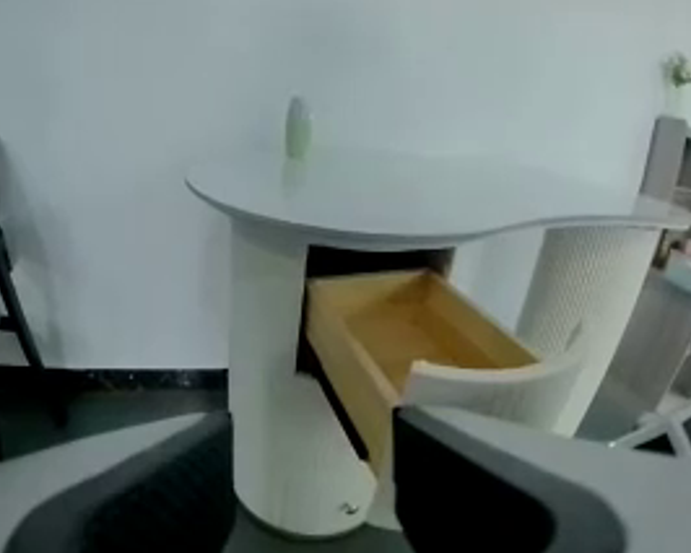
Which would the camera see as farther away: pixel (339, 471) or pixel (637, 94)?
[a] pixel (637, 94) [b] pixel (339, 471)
[a]

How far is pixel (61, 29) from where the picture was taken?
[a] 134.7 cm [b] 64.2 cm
[b]

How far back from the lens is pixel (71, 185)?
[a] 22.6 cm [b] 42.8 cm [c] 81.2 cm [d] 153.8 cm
[c]

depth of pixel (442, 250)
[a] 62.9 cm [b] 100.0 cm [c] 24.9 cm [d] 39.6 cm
[a]

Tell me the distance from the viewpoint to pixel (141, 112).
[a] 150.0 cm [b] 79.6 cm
[b]

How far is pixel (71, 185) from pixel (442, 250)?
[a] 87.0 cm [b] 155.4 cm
[a]

